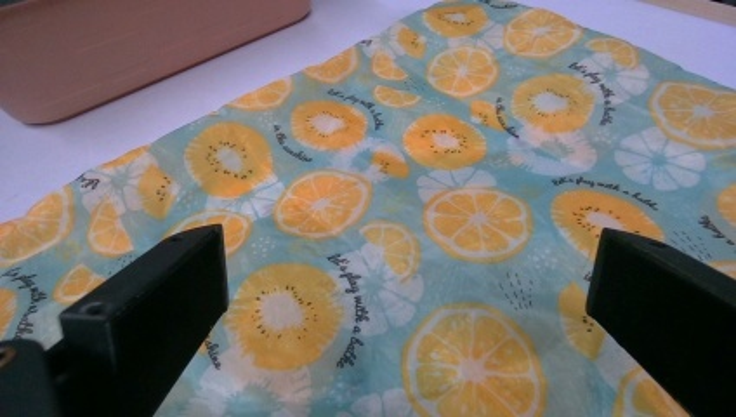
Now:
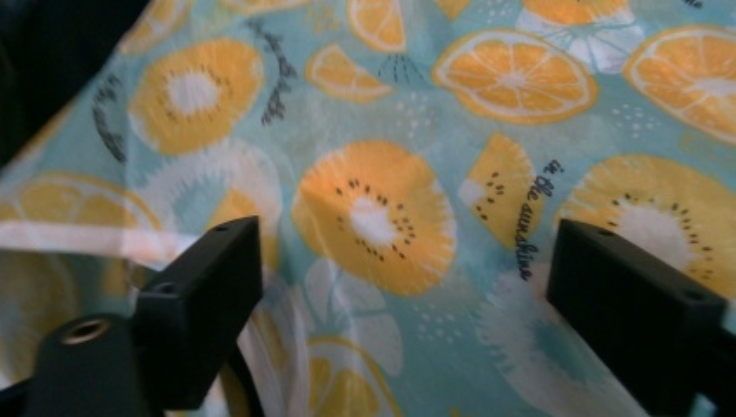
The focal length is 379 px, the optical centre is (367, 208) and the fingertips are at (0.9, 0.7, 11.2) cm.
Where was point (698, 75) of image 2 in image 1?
[314, 200]
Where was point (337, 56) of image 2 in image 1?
[83, 270]
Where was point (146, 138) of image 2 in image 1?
out of view
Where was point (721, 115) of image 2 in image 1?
[321, 220]
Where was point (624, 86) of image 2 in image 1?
[273, 221]
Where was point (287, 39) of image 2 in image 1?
[39, 273]
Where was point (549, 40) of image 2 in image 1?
[228, 209]
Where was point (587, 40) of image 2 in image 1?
[250, 201]
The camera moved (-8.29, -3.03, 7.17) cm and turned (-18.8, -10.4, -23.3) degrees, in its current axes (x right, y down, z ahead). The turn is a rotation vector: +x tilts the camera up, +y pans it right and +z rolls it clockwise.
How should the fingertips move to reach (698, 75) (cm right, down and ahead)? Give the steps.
Match in image 1: (314, 200)
Lens distortion: small
Without the rotation = (314, 200) rotated by (18.8, 10.4, 23.3) degrees = (415, 66)
Disparity in x = 415 − 698 = -283 px
Pixels from centre = 415 − 367 = 48 px
Depth = (focal length × move right − pixels from centre × move ahead) / disparity = (379 × (-8.29) − 48 × 7.17) / (-283) = (-3141.91 − 344.16) / (-283) = -3486.07 / (-283) = 12.3 cm
Right of the camera ≈ 10.9 cm
Down from the camera ≈ -4.4 cm
Offset = (right, down, depth) − fingertips = (10.9, -4.4, 12.3) − (0.9, 0.7, 11.2) = (10.0, -5.1, 1.1) cm
If I closed now, would that point be between the fingertips? no
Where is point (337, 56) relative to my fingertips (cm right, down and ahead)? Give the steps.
Match in image 1: (83, 270)
Lens distortion: small
Without the rotation = (83, 270) rotated by (18.8, 10.4, 23.3) degrees = (190, 50)
Disparity in x = 190 − 337 = -147 px
Pixels from centre = 190 − 367 = -177 px
Depth = (focal length × move right − pixels from centre × move ahead) / disparity = (379 × (-8.29) − (-177) × 7.17) / (-147) = (-3141.91 − (-1269.09)) / (-147) = -1872.82 / (-147) = 12.7 cm
Right of the camera = (x − centre x) × depth / focal length = (337 − 367) × 12.7 / 379 = -1.0 cm
Down from the camera = (y − centre y) × depth / focal length = (56 − 208) × 12.7 / 379 = -5.1 cm
Offset = (right, down, depth) − fingertips = (-1.0, -5.1, 12.7) − (0.9, 0.7, 11.2) = (-1.9, -5.8, 1.5) cm
If I closed now, would that point be between the fingertips? no
